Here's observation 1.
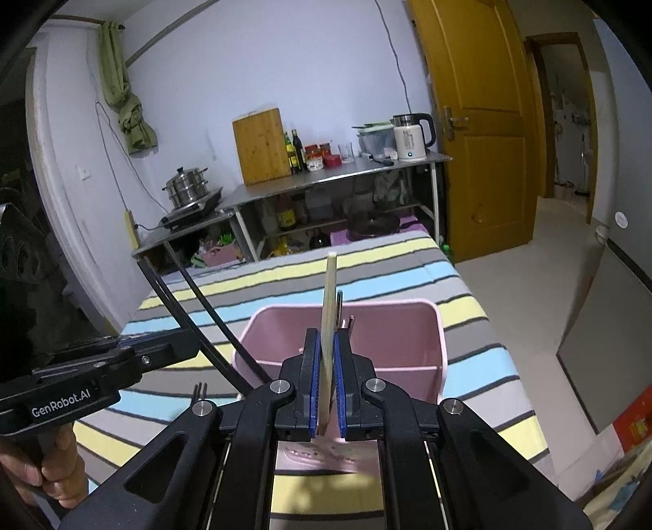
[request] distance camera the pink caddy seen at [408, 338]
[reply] 19.0 centimetres.
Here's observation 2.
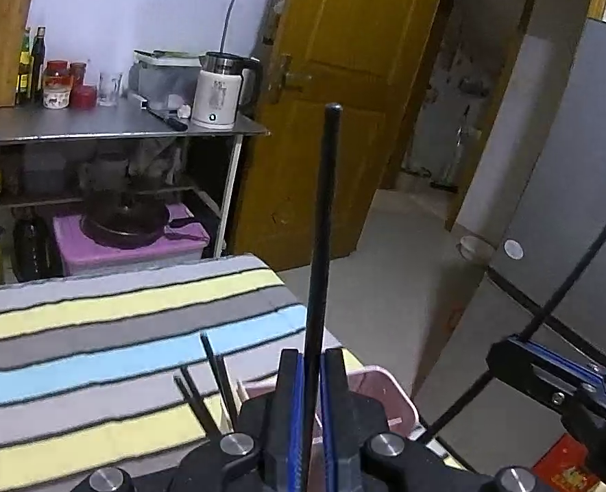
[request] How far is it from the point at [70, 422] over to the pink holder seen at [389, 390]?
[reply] 31.6 centimetres.
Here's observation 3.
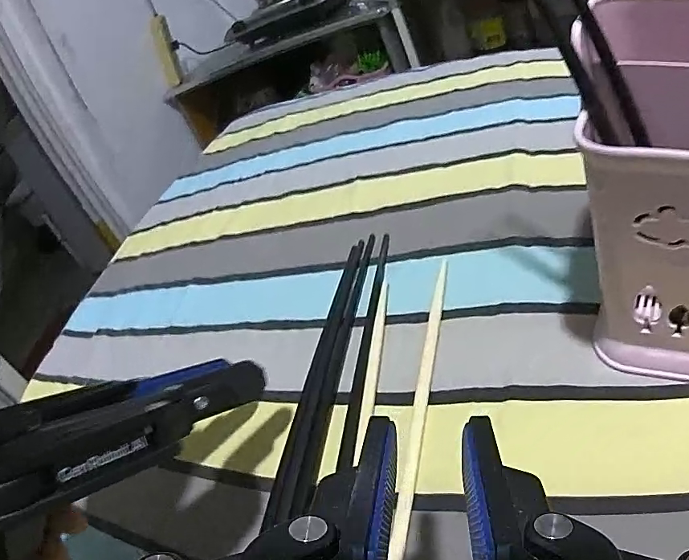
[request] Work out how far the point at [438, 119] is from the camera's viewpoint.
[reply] 44.1 centimetres.
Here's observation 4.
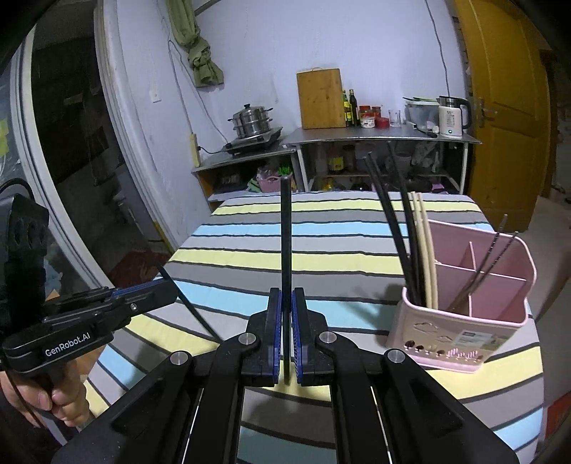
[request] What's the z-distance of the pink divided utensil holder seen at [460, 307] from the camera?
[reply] 16.1 centimetres.
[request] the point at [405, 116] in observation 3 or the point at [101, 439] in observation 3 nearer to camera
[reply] The point at [101, 439] in observation 3.
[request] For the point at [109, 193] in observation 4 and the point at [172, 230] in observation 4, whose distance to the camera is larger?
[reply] The point at [109, 193] in observation 4.
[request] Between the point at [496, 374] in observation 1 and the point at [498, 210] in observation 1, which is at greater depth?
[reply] The point at [498, 210] in observation 1.
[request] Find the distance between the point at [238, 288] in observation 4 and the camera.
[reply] 37.8 centimetres.
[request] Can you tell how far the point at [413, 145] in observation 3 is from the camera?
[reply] 41.5 centimetres.
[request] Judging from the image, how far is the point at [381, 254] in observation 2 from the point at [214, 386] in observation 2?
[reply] 207.6 centimetres.
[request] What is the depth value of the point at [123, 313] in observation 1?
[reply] 108.9 centimetres.
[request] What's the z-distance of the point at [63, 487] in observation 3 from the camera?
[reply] 12.4 centimetres.
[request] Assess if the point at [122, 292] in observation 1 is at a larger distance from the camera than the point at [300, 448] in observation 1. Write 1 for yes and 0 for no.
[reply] 1
